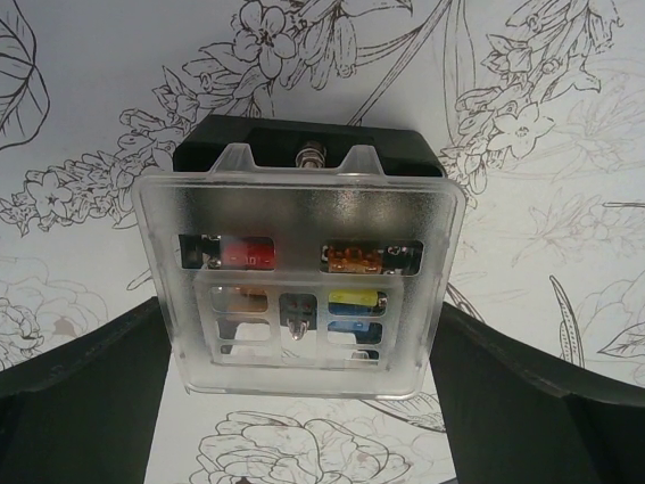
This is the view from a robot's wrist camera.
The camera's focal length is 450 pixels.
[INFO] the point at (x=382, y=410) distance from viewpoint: 24.4 cm.
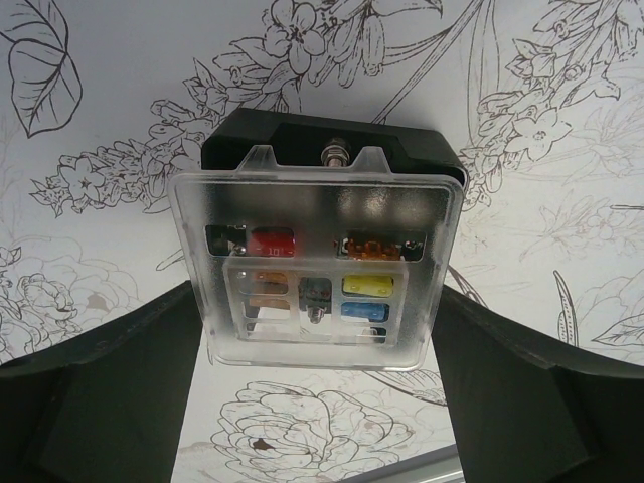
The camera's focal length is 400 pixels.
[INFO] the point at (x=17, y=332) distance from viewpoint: 22.5 cm.
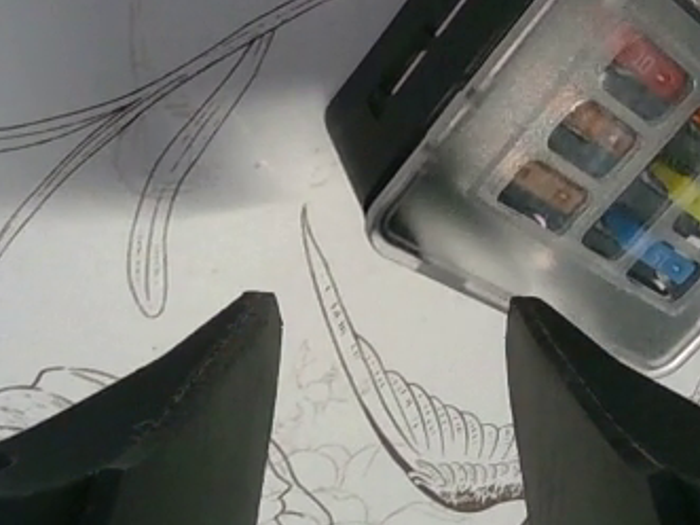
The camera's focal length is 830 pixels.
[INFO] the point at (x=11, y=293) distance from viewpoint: 16.6 cm.
